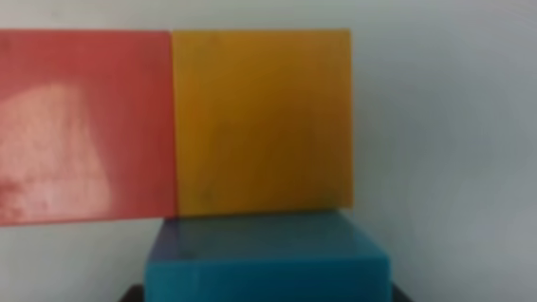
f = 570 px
If someone at the camera is told to take the leftmost of the two, which do they pick, the orange block at (264,97) or the red block at (74,111)?
the red block
To get the red block at (74,111) out of the picture by the longest sideways route, do I slide it right or left?
right
